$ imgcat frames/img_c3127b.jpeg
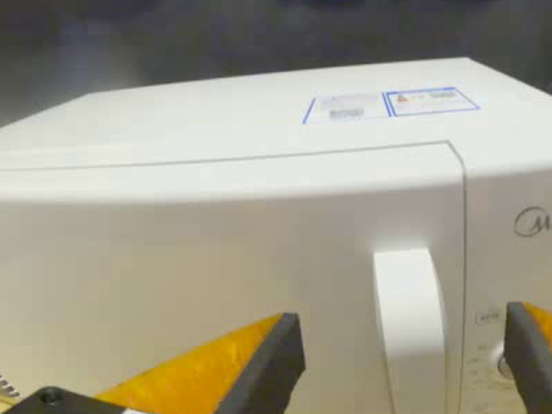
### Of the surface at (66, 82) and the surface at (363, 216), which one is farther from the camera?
My answer is the surface at (66, 82).

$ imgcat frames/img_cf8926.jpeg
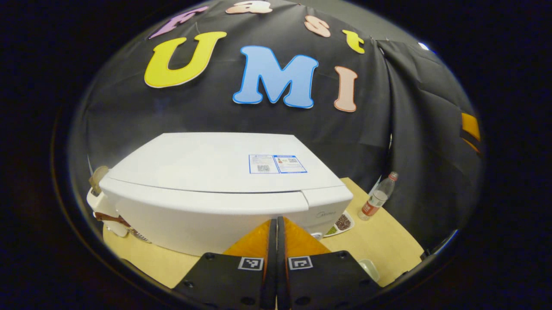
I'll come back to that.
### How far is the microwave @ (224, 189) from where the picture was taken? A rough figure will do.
That's 155 mm.

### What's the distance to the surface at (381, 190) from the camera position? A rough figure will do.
It's roughly 341 mm from the lens.

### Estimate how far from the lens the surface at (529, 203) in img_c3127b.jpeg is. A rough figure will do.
139 mm, roughly.

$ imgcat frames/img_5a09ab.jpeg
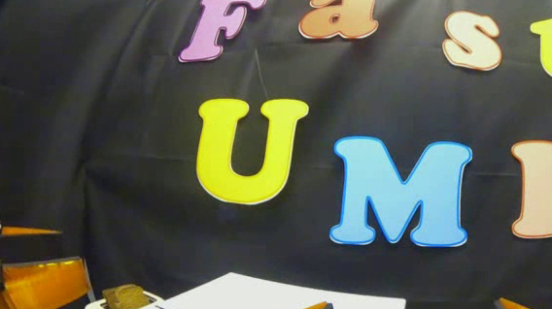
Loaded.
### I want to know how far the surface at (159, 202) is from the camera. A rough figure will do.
Somewhere near 872 mm.

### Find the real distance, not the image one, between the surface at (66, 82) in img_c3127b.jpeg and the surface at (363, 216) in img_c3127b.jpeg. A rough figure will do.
approx 526 mm

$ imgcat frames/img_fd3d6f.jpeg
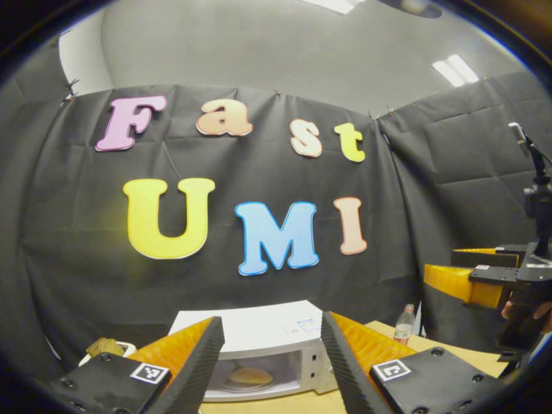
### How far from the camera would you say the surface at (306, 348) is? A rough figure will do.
I'd estimate 361 mm.

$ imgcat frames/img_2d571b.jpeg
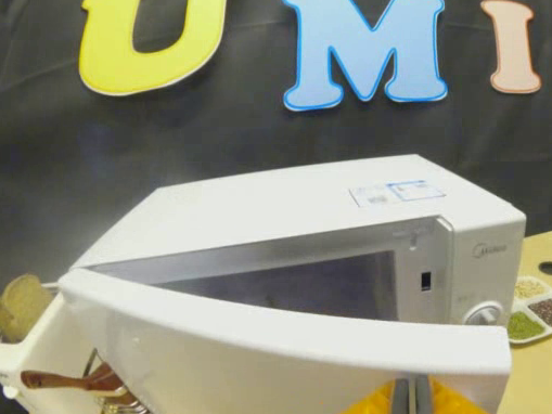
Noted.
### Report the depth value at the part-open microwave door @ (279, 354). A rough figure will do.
Around 149 mm.

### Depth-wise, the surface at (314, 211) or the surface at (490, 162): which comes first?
That would be the surface at (314, 211).

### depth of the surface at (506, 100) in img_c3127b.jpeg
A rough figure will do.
The surface at (506, 100) in img_c3127b.jpeg sits about 204 mm away.

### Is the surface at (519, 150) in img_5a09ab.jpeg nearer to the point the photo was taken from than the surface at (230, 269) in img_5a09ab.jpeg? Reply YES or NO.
YES

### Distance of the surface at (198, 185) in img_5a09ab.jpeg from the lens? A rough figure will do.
It's 832 mm away.

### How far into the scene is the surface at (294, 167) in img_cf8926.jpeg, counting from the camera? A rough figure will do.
Looks like 226 mm.

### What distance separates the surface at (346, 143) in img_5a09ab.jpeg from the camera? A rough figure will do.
It's roughly 718 mm from the lens.

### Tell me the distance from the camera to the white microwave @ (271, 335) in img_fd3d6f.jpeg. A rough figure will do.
About 391 mm.

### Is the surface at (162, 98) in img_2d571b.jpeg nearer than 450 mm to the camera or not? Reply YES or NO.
NO

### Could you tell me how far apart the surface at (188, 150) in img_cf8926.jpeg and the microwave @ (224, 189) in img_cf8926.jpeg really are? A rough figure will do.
About 156 mm apart.

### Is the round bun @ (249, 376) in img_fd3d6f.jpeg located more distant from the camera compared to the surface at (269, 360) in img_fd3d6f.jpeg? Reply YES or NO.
NO

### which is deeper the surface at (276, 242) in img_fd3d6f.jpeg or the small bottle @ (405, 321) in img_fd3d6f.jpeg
The surface at (276, 242) in img_fd3d6f.jpeg is deeper.

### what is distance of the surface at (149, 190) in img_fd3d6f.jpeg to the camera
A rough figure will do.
I'd estimate 667 mm.

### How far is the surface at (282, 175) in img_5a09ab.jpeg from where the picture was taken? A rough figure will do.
I'd say 753 mm.

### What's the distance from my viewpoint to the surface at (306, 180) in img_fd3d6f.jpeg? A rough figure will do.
Around 963 mm.

